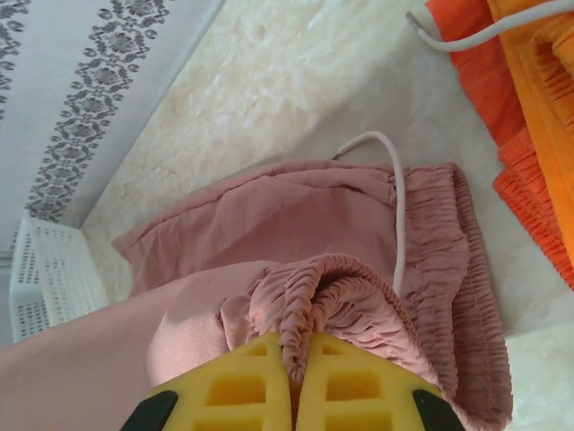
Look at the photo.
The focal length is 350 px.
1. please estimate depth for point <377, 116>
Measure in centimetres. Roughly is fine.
I'd estimate 27 centimetres.
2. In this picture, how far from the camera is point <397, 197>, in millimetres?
Roughly 237 millimetres.
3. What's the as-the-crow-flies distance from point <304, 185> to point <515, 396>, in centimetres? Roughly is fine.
It's about 20 centimetres.
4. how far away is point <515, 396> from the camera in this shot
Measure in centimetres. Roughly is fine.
20 centimetres, roughly.
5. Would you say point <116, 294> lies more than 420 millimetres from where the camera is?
yes
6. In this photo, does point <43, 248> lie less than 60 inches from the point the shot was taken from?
yes
